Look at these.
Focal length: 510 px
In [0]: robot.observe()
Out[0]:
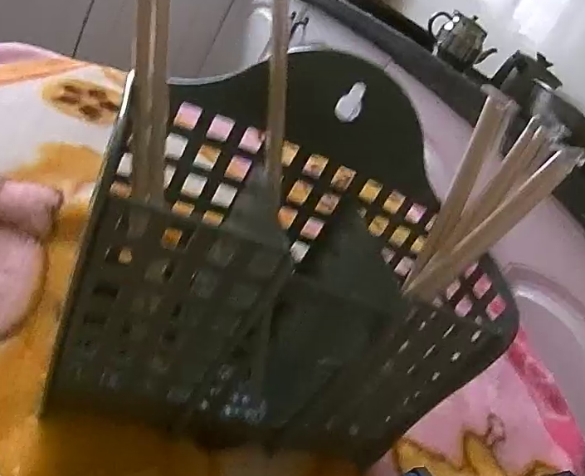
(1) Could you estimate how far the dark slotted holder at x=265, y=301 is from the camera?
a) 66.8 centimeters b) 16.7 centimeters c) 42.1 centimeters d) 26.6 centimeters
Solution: b
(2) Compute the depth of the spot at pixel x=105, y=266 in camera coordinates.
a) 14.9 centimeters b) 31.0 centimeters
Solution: a
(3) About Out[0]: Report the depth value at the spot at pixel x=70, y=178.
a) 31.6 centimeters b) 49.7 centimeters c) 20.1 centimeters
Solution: a
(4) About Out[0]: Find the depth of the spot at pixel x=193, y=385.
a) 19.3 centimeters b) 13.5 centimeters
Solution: a
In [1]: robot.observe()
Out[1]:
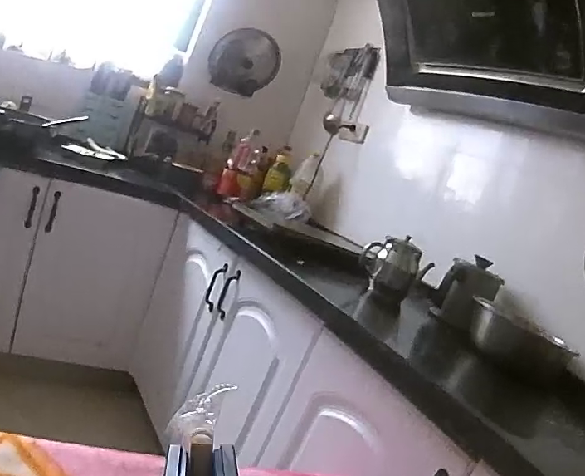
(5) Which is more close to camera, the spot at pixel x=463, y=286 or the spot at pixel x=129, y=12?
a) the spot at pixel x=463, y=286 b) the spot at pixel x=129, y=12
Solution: a
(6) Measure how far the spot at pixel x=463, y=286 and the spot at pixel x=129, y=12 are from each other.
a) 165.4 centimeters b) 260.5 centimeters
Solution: a
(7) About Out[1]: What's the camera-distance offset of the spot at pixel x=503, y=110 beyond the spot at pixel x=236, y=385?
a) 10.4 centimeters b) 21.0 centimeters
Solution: b
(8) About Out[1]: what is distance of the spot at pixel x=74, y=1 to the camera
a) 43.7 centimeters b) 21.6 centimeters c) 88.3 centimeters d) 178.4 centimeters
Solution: d
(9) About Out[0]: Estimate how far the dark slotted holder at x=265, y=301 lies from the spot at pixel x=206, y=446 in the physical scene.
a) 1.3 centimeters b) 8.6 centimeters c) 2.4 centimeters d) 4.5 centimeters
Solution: b
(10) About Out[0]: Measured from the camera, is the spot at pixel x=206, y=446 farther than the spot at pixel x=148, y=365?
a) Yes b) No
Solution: a
